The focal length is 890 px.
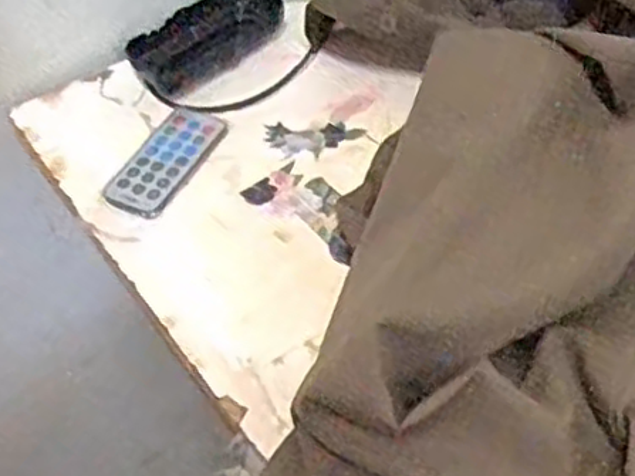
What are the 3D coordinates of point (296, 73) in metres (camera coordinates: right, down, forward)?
(-0.014, -0.108, 0.579)

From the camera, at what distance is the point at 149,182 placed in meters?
0.520

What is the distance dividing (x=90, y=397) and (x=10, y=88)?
1.203ft

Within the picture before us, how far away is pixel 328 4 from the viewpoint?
1.811 feet

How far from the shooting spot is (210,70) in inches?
23.08

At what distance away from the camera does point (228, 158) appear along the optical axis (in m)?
0.536

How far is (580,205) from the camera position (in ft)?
1.147

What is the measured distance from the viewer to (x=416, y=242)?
36.7 cm

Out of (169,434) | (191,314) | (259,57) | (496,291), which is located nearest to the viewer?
(496,291)

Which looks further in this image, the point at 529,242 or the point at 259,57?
the point at 259,57

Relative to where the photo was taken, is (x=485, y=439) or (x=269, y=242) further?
(x=269, y=242)

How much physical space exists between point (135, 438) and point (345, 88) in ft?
1.744

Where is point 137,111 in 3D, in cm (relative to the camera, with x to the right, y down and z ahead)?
(-11.6, -8.2, 57.9)

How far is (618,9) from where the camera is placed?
0.501 meters

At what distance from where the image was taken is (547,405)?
0.339 metres

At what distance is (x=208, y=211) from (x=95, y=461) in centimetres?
50.4

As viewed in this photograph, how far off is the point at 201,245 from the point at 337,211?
0.257 feet

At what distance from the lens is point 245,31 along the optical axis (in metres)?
0.597

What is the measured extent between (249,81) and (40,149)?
0.136 metres

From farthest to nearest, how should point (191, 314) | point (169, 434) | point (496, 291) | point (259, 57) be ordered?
point (169, 434)
point (259, 57)
point (191, 314)
point (496, 291)

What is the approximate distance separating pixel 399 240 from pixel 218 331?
129 millimetres

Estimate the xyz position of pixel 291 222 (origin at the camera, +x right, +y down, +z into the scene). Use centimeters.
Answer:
(-1.4, -0.9, 50.1)

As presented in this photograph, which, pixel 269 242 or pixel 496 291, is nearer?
pixel 496 291
